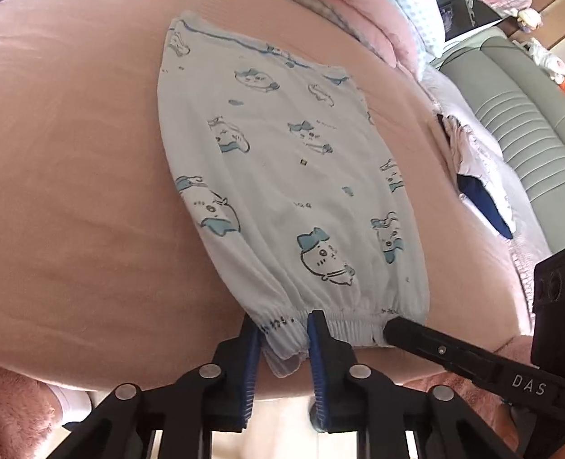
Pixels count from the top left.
(1) Point to the little pants, then give the depth in mm.
Solution: (282,189), 176 mm
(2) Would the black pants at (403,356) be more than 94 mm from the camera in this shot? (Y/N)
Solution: I can't find the black pants in this picture.
